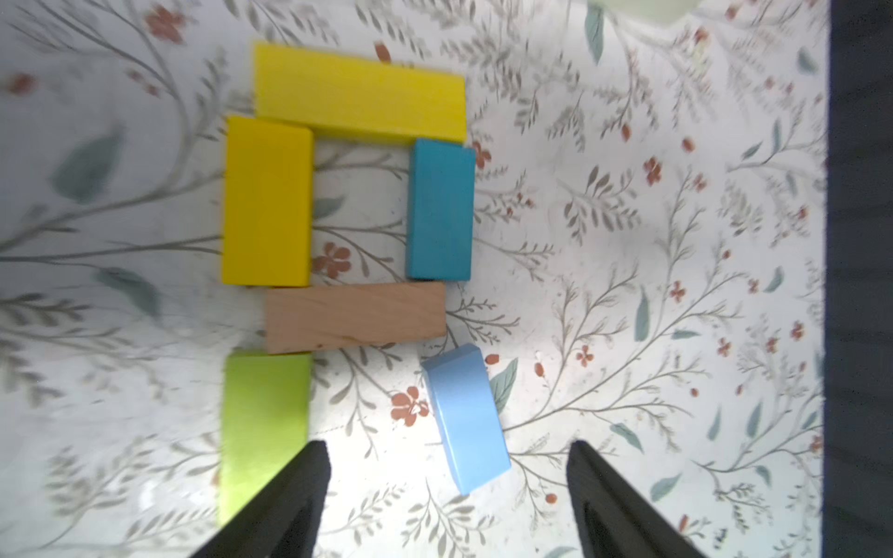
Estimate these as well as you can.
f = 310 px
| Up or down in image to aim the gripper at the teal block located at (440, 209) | up |
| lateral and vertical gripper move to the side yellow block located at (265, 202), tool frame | left 0.070 meters / up 0.058 meters |
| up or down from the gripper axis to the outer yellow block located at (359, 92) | up |
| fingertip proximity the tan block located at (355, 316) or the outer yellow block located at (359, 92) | the tan block |
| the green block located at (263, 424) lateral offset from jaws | left 0.071 meters |
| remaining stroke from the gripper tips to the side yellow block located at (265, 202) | 0.058 meters |
